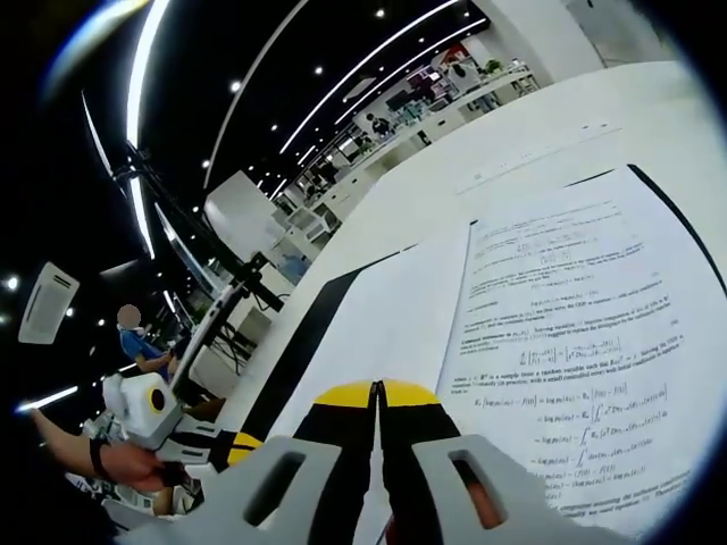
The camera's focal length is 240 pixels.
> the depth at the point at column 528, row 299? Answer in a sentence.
In this image, the depth of the point at column 528, row 299 is roughly 0.122m.
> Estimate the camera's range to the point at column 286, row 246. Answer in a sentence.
From the lens, the point at column 286, row 246 is about 4.066m away.
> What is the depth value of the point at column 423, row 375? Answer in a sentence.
The depth at the point at column 423, row 375 is 0.142m.
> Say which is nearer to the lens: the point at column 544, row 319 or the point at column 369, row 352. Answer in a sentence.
Between the point at column 544, row 319 and the point at column 369, row 352, the one that comes first in depth is the point at column 544, row 319.
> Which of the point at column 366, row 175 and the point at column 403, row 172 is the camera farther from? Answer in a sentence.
Seen from the camera, of the point at column 366, row 175 and the point at column 403, row 172 the further one is the point at column 366, row 175.
